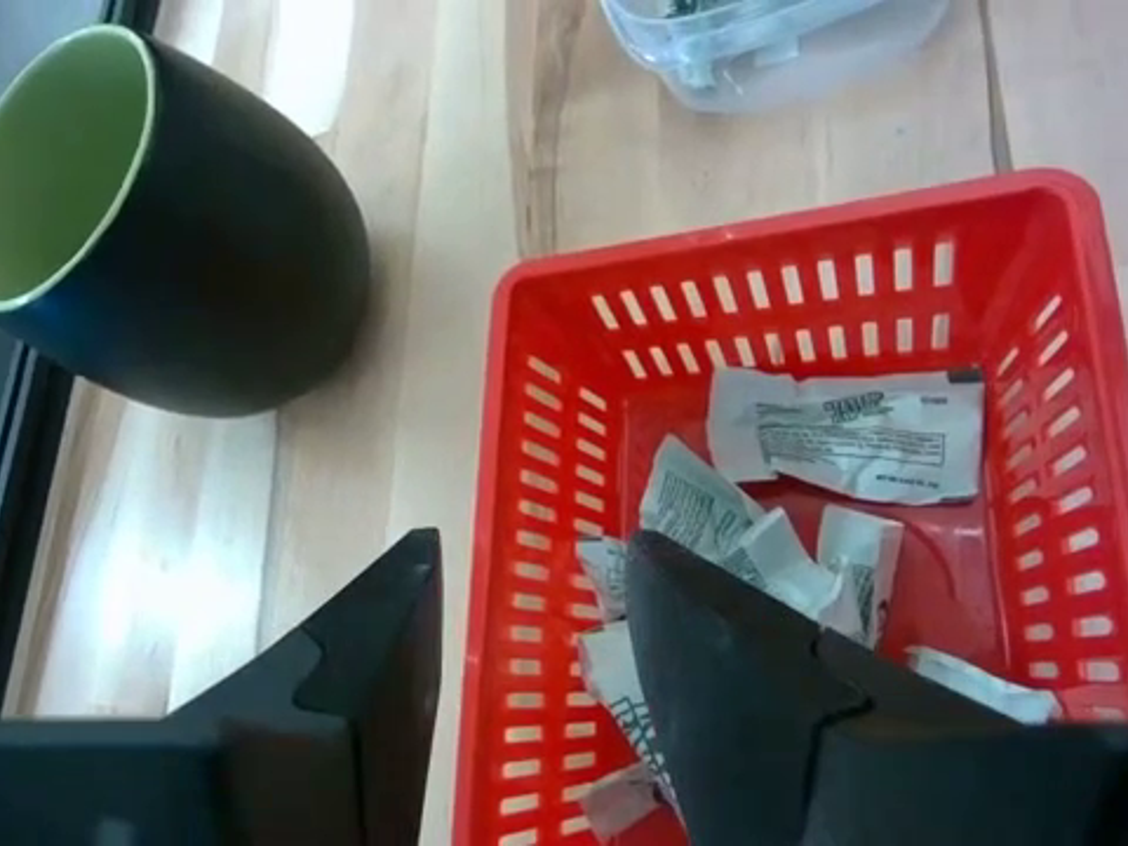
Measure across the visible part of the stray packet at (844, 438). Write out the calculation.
Real size ~ 2.7 cm
Edges: (844, 491), (845, 378)
Size in the image = sqrt((845 - 844)**2 + (491 - 378)**2) = 113 px
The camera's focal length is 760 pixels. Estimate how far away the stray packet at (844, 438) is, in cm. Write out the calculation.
Depth = focal length * real size / size in the image = 760 * 2.7 / 113 = 18.2 cm
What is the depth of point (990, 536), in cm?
16.3
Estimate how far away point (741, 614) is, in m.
0.077
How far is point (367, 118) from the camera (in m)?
0.302
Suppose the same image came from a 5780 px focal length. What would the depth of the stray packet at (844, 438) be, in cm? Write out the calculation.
Depth = focal length * real size / size in the image = 5780 * 2.7 / 113 = 138.1 cm
